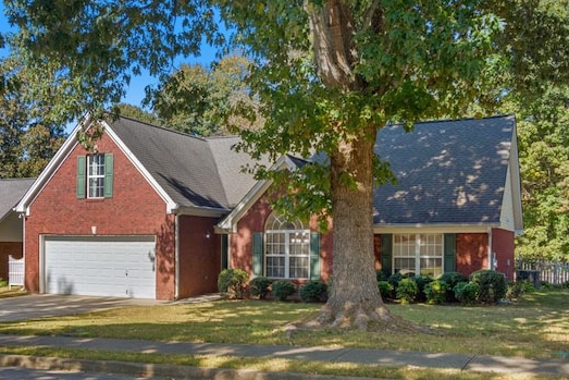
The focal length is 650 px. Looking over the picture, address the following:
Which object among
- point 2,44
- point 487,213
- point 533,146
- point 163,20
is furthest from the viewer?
point 533,146

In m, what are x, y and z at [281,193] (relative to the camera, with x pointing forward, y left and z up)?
(22.85, 0.12, -0.12)

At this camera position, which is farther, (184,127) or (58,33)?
(184,127)

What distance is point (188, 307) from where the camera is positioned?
1973 cm

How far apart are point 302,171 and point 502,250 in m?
13.9

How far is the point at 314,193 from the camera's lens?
44.6ft

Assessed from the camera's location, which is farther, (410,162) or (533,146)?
(533,146)

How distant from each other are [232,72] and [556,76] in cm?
3180

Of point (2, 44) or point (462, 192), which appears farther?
point (462, 192)

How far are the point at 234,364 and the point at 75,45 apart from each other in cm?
710

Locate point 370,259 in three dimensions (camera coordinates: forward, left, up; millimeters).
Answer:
(12720, -1676, -1361)

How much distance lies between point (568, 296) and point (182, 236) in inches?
562

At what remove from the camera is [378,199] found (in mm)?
23165

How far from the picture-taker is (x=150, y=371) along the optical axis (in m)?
9.19

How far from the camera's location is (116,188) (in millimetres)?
24434

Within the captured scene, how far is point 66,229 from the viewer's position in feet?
83.4

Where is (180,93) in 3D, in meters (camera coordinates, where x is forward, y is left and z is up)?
(15.30, 2.47, 2.29)

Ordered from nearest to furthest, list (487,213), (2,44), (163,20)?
(2,44) < (163,20) < (487,213)

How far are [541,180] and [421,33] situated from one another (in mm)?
28419

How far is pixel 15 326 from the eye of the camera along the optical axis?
1452 cm

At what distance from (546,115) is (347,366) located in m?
28.8

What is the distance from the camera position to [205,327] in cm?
1363

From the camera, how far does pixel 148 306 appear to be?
68.1 ft
